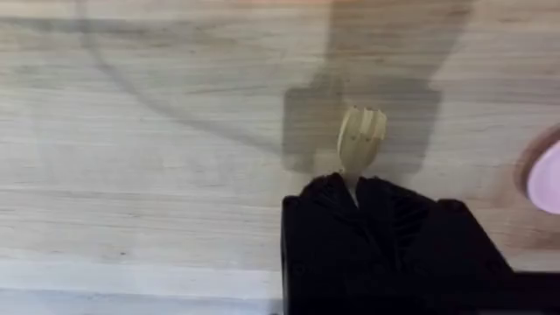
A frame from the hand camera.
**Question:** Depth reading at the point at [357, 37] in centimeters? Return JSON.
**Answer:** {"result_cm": 19.8}

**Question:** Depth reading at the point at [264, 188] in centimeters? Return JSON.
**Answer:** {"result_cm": 26.4}

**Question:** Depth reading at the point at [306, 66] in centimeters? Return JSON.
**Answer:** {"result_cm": 21.0}

